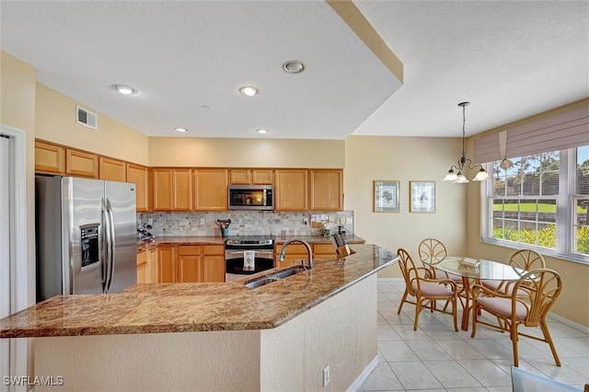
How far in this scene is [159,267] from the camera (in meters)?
3.80

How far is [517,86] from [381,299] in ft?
10.4

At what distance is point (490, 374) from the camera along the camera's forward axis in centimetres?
220

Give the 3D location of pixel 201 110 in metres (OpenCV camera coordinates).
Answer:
(-1.06, -0.97, 2.84)

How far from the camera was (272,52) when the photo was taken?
65.0 inches

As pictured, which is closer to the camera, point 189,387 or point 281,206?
point 189,387

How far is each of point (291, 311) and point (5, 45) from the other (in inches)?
95.9

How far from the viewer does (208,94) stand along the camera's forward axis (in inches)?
93.3

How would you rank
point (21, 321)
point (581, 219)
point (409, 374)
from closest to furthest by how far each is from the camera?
point (21, 321) < point (409, 374) < point (581, 219)

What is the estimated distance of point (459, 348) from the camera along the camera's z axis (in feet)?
8.45

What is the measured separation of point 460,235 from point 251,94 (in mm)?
4552

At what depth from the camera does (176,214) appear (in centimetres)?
441

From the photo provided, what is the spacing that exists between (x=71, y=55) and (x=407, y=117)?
3.65m

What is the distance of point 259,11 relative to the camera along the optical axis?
1289 mm

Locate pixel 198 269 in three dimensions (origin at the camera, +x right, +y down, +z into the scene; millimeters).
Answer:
(-1473, 1121, 3830)

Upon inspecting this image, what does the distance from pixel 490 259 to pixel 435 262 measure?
1.75m

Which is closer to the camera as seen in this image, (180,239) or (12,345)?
(12,345)

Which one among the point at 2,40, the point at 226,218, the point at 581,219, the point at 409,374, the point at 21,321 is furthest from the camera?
the point at 226,218

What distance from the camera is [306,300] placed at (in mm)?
1300

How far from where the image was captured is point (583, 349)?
2564mm

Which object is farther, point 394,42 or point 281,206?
point 281,206

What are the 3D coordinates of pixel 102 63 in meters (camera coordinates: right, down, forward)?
(-1.39, -0.96, 1.81)

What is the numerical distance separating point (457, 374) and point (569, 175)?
289 centimetres
